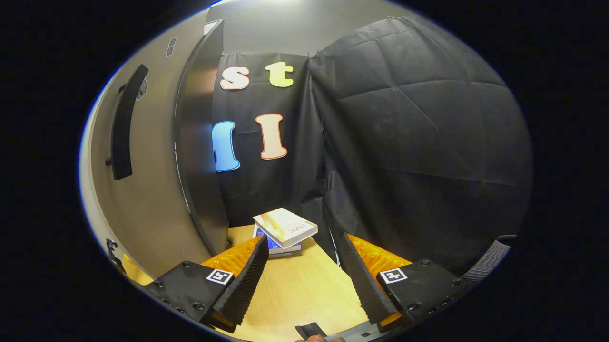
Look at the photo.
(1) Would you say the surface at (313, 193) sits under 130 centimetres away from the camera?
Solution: yep
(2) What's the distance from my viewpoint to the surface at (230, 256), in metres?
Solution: 0.092 metres
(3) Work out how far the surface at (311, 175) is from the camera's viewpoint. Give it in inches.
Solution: 38.9 inches
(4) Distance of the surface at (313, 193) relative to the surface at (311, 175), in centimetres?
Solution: 13.2 centimetres
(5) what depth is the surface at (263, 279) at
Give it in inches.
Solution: 15.7 inches
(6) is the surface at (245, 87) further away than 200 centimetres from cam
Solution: nope
